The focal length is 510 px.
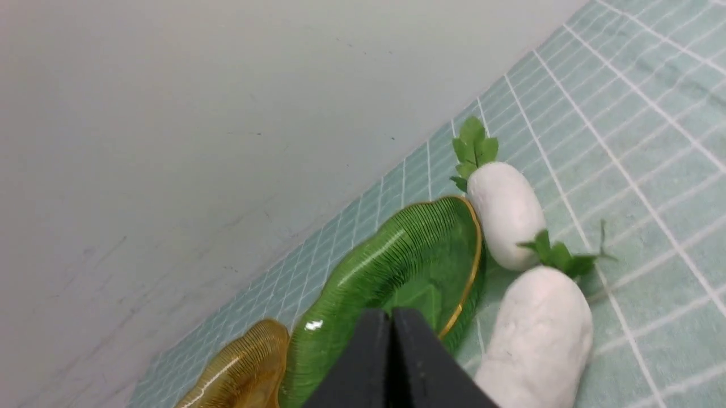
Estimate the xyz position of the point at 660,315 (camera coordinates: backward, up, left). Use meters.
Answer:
(-0.292, -0.058, -0.162)

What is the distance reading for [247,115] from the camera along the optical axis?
0.766m

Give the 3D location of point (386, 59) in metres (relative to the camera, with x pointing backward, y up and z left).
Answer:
(-0.717, 0.214, -0.017)

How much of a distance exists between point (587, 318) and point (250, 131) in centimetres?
60.1

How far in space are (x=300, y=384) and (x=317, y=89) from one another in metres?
0.428

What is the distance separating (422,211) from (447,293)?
0.347 ft

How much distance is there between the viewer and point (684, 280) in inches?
11.61

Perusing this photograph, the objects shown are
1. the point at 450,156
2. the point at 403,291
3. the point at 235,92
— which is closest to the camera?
the point at 403,291

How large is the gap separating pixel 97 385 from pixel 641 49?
1169mm

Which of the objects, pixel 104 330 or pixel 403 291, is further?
pixel 104 330

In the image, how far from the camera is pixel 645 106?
42.9cm

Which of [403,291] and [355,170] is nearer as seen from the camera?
[403,291]

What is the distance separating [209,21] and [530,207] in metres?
0.521

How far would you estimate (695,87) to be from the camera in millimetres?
397

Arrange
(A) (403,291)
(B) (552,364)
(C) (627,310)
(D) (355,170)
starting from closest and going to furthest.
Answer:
1. (B) (552,364)
2. (C) (627,310)
3. (A) (403,291)
4. (D) (355,170)

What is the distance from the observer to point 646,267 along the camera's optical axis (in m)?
0.320

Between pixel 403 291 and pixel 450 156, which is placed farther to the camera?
pixel 450 156

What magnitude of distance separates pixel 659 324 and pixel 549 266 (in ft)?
0.238

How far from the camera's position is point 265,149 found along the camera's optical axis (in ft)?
2.609

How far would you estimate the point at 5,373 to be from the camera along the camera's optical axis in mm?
1084

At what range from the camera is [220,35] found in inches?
27.70

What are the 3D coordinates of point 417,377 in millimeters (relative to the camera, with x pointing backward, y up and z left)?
(-84, -27, -7)

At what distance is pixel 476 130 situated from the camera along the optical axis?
0.507m
